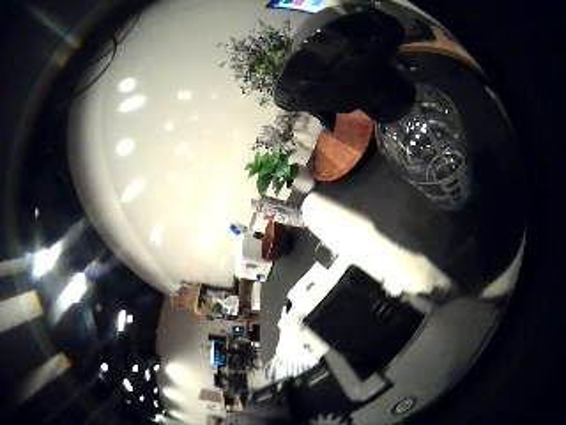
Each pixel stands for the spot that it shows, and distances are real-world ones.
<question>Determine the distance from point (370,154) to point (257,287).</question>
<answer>136 cm.</answer>
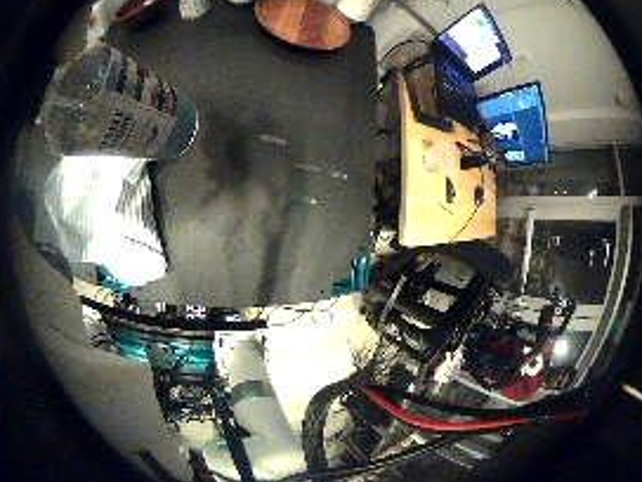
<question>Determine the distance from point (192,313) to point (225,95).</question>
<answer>51 cm.</answer>
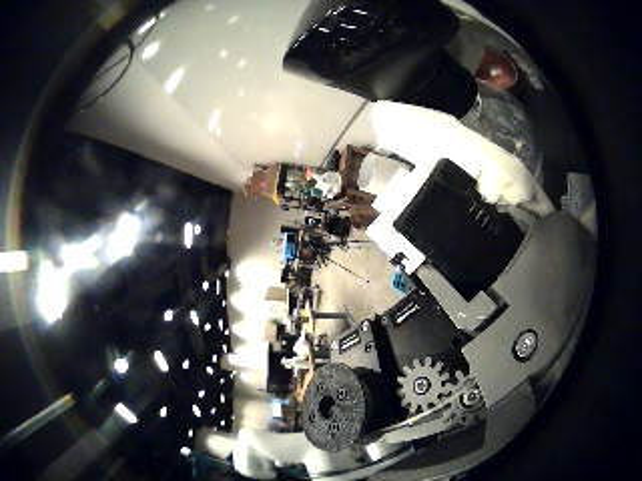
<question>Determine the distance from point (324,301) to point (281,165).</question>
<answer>330 cm.</answer>
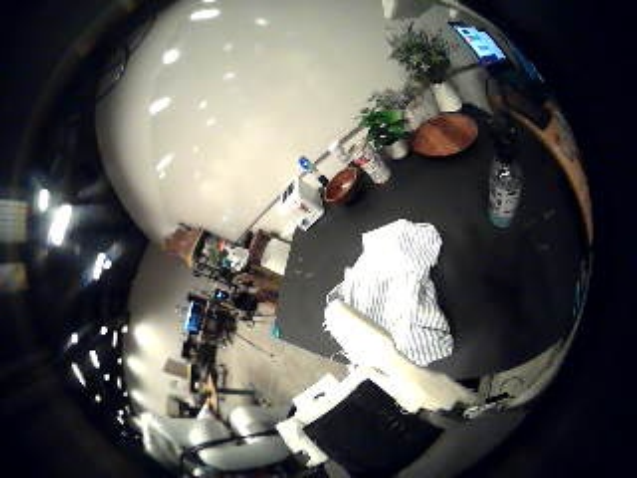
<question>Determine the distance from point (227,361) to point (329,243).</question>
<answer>431 cm.</answer>
